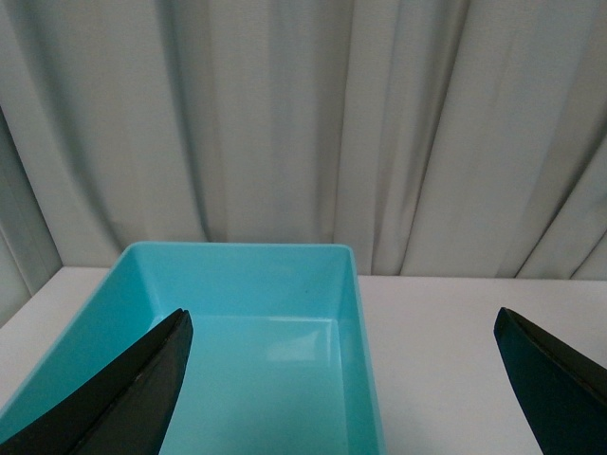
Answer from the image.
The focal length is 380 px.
Compare the depth of pixel <563, 41> and pixel <521, 237>. Which is farther? -> Pixel <521, 237>
How far does pixel <563, 41> sit from pixel <109, 407>, in inches? -> 17.4in
How much distance separates the camera from pixel <420, 286>, in inches? -> 20.1in
From where this photo was taken, how far away is pixel <331, 136>, in inches? -> 16.9in
Which one is deeper in the image, pixel <109, 407> or pixel <169, 372>? -> Pixel <169, 372>
Need depth of pixel <532, 367> from the camera. Answer in inches. -> 3.4in
